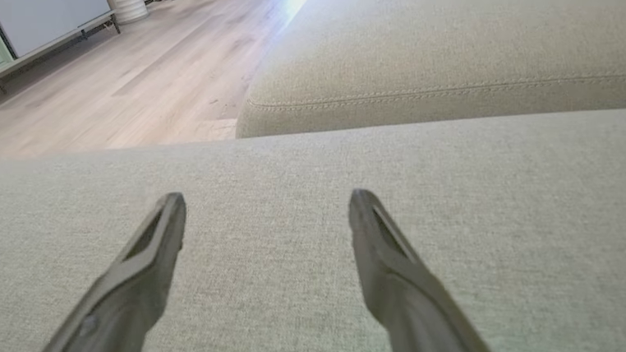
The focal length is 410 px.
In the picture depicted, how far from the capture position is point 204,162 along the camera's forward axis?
12.40 inches

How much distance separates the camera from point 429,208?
220 mm

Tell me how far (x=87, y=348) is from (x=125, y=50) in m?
2.61

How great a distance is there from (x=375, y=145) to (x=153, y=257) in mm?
232

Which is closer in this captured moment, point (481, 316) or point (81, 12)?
point (481, 316)

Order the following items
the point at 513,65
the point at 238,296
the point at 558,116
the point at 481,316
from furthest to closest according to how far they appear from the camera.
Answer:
the point at 513,65, the point at 558,116, the point at 238,296, the point at 481,316

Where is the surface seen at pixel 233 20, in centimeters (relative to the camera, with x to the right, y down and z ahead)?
(-47.7, -93.2, 237.8)

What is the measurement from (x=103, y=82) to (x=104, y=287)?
6.928 ft

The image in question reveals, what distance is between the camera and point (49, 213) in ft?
0.92

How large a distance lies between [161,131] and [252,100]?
869mm

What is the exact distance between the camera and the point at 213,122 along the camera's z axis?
1260 mm

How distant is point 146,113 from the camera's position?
1.44 meters

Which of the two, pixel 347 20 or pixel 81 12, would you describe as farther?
pixel 81 12

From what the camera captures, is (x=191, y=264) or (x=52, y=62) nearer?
(x=191, y=264)

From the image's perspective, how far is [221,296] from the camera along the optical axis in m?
0.19

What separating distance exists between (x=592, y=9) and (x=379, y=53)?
9.18 inches

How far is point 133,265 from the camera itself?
78 mm

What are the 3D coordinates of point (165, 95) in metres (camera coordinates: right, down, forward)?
(-0.588, -0.320, 1.549)

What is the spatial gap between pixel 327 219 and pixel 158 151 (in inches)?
8.12

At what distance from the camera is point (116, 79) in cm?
188.0

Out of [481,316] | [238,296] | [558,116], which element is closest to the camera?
[481,316]

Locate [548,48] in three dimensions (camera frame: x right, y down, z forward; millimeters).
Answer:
(237, -129, 437)

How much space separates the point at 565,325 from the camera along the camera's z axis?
0.513 feet
